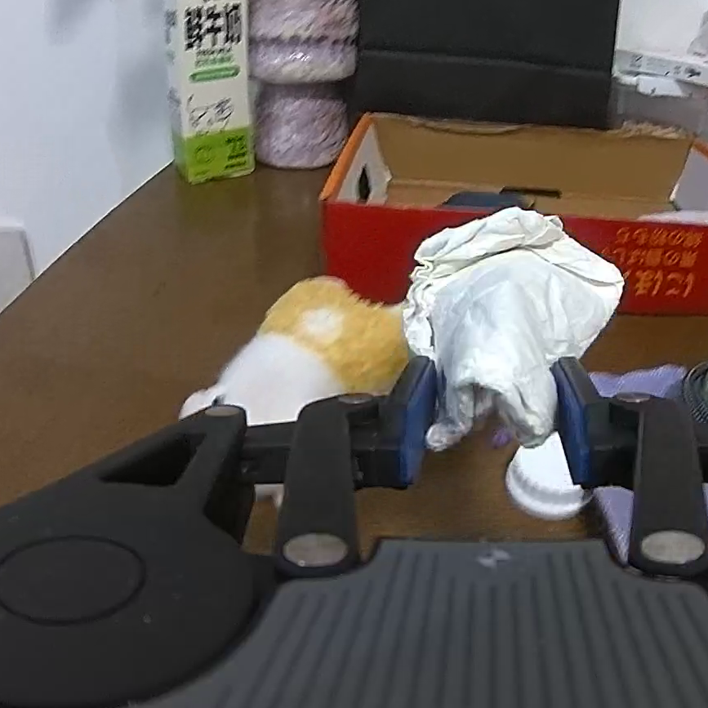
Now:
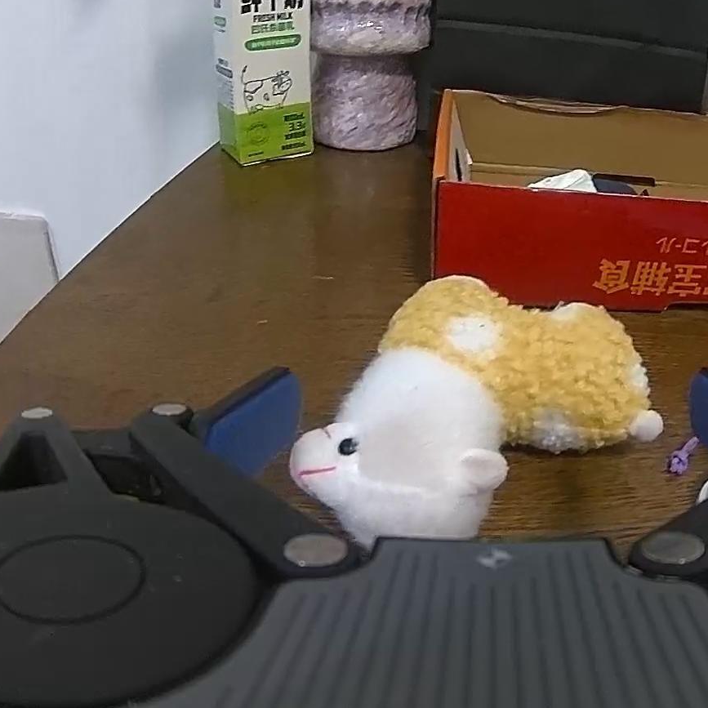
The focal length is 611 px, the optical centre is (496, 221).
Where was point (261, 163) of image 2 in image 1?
[207, 181]
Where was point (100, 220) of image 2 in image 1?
[74, 231]
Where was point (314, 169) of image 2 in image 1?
[255, 185]
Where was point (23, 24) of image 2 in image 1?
[1, 50]
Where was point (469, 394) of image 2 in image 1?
[314, 369]
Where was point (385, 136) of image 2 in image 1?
[317, 155]
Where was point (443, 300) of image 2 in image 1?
[305, 295]
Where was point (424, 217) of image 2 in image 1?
hidden
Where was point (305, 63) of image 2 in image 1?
[243, 91]
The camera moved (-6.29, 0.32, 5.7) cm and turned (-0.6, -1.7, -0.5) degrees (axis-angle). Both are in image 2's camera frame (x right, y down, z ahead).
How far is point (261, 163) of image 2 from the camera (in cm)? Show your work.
Same point in image 1: (207, 181)
Lens distortion: too large to triangulate
Estimated depth ≈ 51.0 cm
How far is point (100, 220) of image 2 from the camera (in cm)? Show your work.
Same point in image 1: (74, 231)
Lens distortion: too large to triangulate
Estimated depth ≈ 69.6 cm
